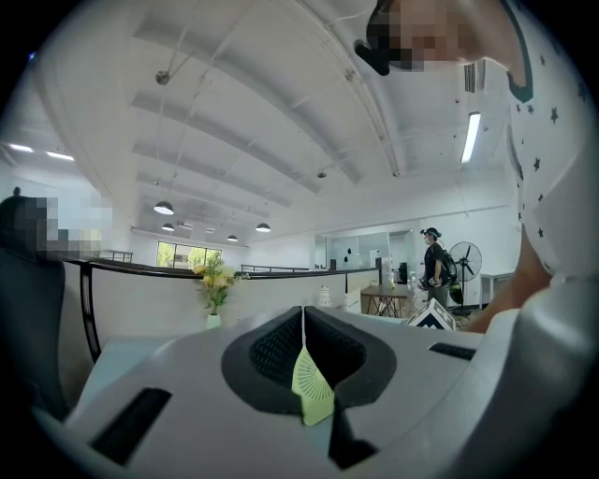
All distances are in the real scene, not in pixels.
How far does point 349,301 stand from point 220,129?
3.714m

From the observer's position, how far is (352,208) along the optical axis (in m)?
4.063

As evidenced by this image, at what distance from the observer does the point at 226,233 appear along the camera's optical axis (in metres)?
5.663

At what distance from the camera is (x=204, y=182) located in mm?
3811

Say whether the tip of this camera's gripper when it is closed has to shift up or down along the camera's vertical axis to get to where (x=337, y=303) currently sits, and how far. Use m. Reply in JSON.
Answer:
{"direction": "down", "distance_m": 0.567}

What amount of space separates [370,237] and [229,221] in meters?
5.741

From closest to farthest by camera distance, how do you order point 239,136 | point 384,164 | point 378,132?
point 378,132
point 239,136
point 384,164

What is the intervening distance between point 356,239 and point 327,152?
3.392 meters

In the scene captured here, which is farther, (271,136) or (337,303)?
(271,136)

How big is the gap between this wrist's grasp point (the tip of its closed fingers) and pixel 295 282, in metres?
0.798

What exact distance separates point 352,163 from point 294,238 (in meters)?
3.163

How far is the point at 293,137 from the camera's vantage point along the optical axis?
8.615 ft

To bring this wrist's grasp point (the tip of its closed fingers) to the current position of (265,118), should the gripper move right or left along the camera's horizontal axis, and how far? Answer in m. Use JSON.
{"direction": "left", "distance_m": 0.649}

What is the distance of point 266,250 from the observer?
18.675 ft

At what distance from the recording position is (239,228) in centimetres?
593.0

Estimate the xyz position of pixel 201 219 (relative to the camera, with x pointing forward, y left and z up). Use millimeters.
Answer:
(5237, 4114, 768)

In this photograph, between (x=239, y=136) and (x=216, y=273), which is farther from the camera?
(x=239, y=136)

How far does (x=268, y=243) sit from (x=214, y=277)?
5.377 meters

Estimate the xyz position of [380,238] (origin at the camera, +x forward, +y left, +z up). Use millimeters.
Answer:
(4673, -2921, -19)

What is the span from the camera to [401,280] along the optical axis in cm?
438.5

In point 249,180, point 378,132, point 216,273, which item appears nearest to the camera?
point 216,273

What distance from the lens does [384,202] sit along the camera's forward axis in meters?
3.483

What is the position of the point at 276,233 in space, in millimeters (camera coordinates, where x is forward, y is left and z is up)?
(5803, 946, 173)

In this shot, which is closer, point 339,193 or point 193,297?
point 193,297

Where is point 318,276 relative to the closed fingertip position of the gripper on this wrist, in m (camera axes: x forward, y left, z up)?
(0.958, -0.142, -0.250)

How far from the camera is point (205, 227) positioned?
16.836 feet

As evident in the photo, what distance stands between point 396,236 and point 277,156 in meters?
4.846
